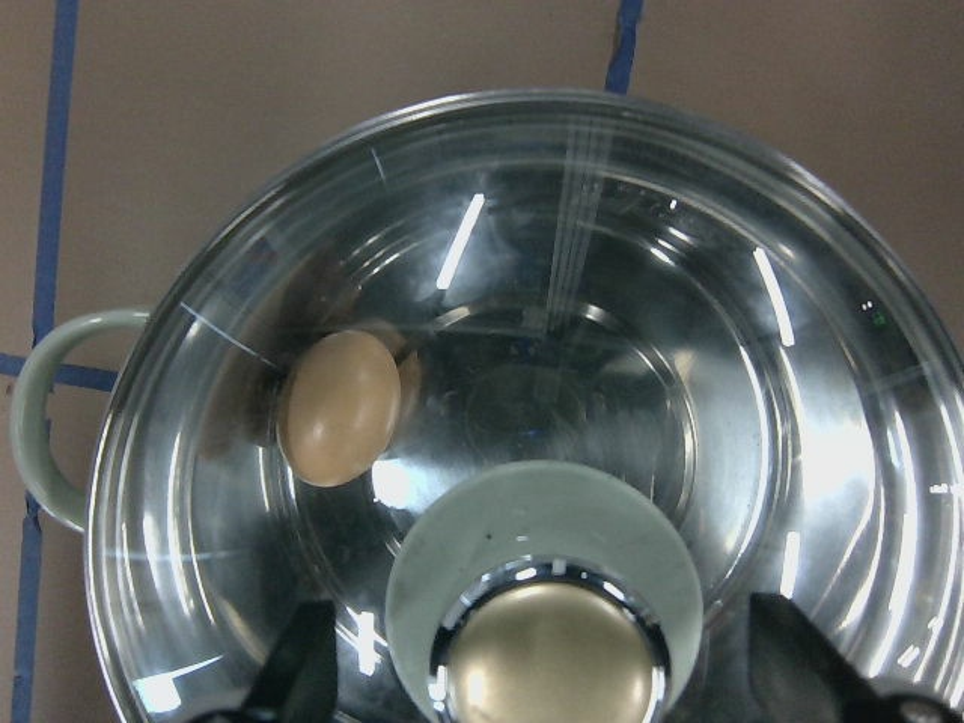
- Which vertical rule-of-thirds line is the pot handle farther from: right or left?
= right
- After a vertical flip of this frame, where would the pot handle appear: left or right?
= left
- If you trim the photo inward from its left edge, which gets cut off first, the tan egg at (342,387) or the lid?
= the tan egg
- Taking horizontal pixel position as a number rising toward the right, does the tan egg at (342,387) score higher than the lid?
= no
- If the photo were flipped upside down, which of the lid or the pot handle would end up nearer the top edge?
= the pot handle
- A curtain is raised over the photo from its bottom edge. Which of the lid or the pot handle gets covered first?
= the pot handle
